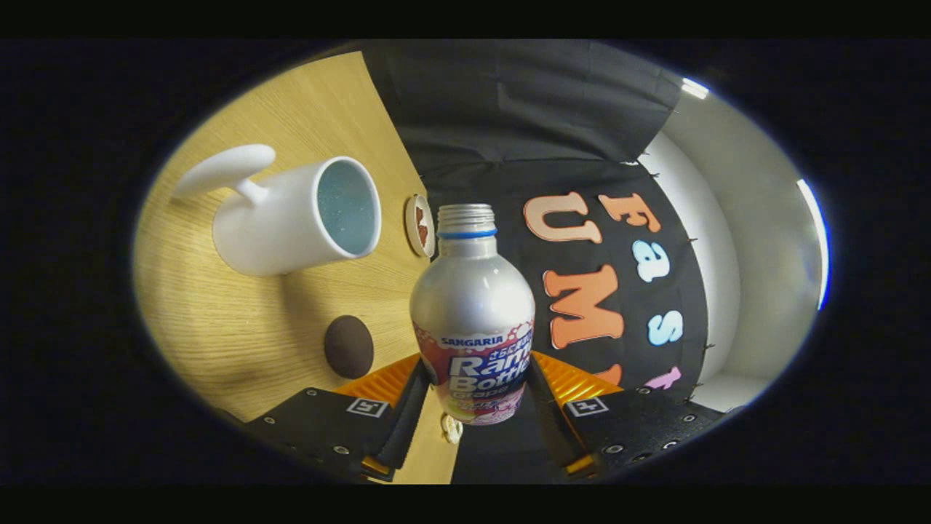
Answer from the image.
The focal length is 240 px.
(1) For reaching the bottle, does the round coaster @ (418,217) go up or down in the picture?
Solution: down
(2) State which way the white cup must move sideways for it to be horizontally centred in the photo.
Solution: right
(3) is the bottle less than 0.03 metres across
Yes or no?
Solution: no
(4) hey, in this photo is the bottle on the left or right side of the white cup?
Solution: right
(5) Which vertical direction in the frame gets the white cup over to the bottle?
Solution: down
